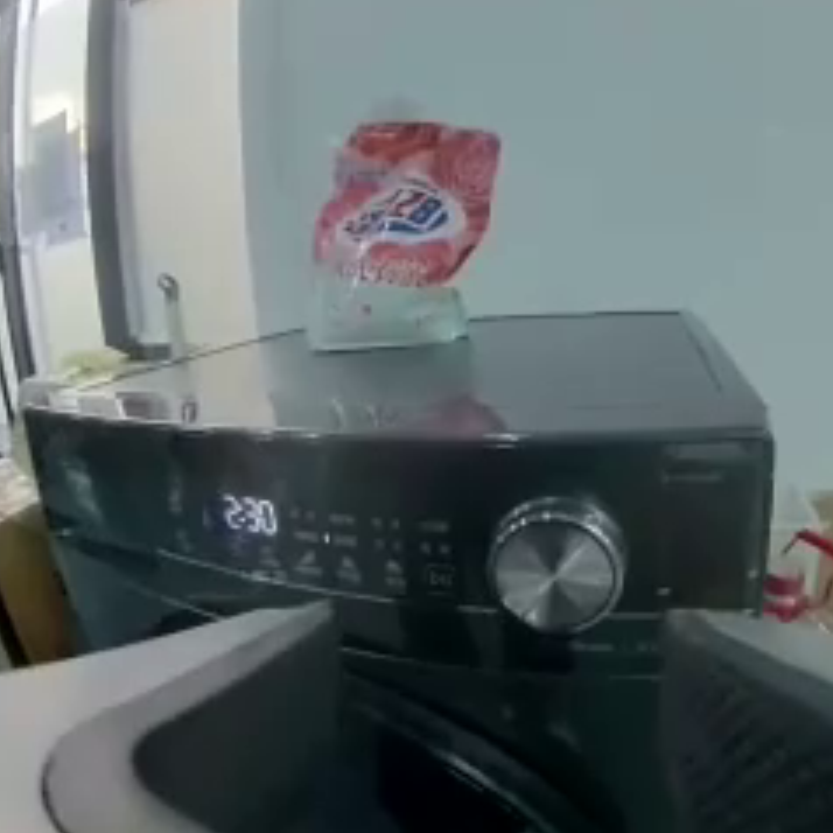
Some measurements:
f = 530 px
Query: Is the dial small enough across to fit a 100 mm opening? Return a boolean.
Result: True
